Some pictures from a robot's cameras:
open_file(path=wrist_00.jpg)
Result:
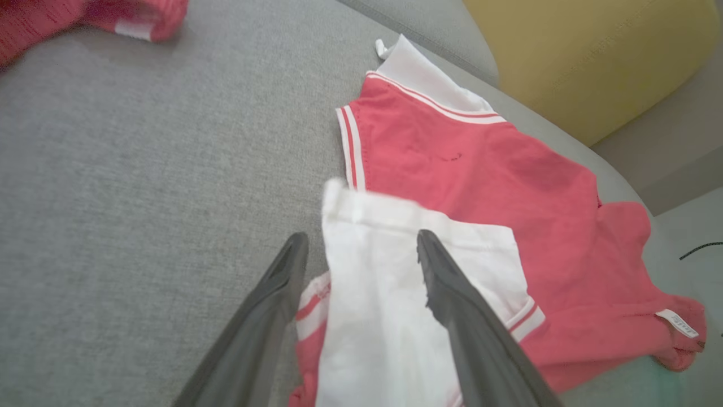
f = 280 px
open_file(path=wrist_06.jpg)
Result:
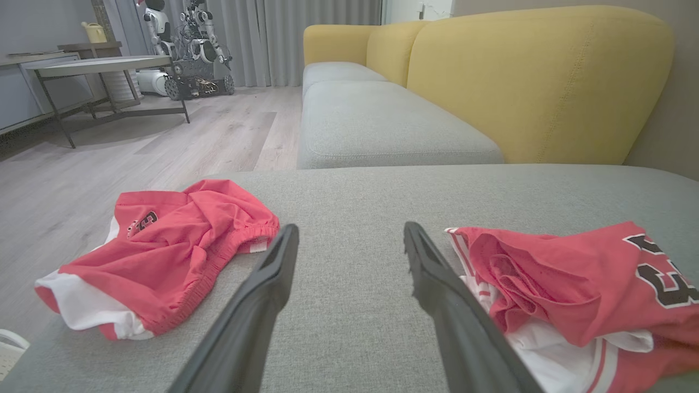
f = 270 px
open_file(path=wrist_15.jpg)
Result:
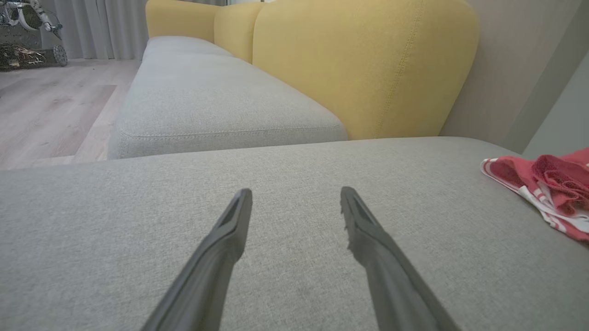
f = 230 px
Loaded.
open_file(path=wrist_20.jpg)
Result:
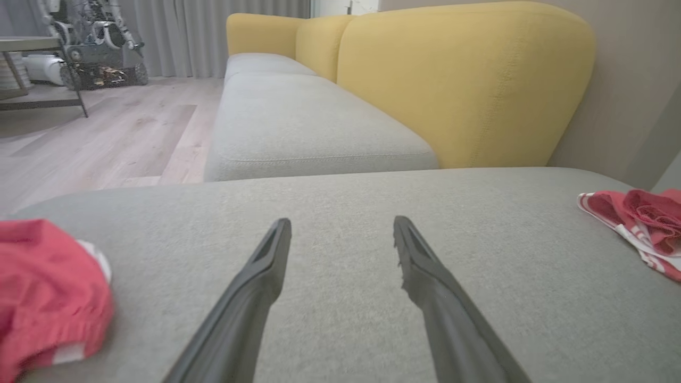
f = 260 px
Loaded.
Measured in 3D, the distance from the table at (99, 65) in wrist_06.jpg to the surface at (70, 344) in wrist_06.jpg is 76.2in.
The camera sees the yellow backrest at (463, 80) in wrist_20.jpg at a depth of 24.9in.
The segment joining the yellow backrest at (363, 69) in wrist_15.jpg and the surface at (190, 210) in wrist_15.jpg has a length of 23.1in.
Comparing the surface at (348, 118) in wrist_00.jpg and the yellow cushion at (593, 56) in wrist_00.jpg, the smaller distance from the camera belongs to the surface at (348, 118) in wrist_00.jpg.
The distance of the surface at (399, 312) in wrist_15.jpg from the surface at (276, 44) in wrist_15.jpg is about 47.3in.
